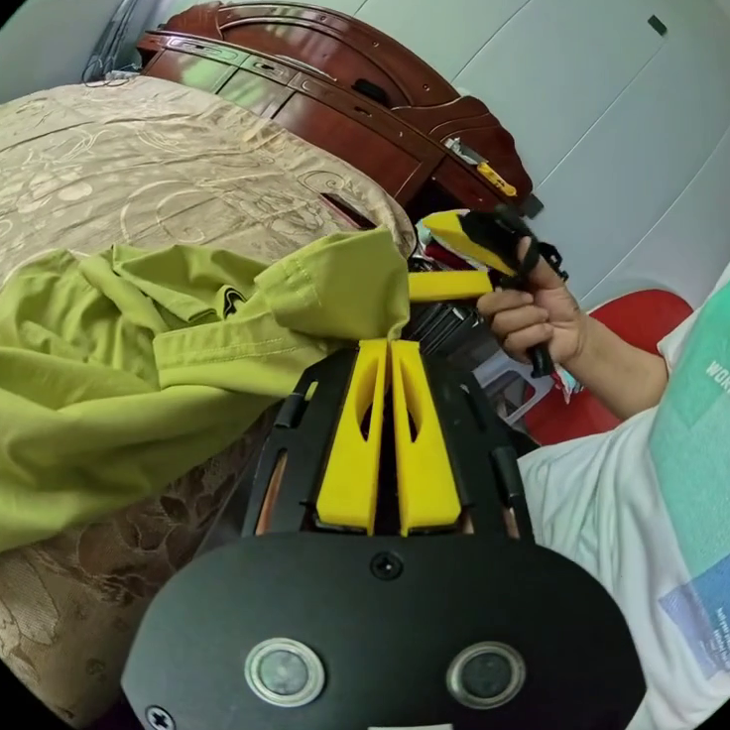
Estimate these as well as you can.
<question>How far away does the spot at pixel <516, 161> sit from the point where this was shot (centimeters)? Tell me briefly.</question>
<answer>Depth: 107 centimetres.</answer>
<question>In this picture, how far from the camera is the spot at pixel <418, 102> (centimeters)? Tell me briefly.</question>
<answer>101 centimetres.</answer>
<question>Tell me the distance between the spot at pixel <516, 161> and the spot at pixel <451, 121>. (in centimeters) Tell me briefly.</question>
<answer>It comes to 40 centimetres.</answer>
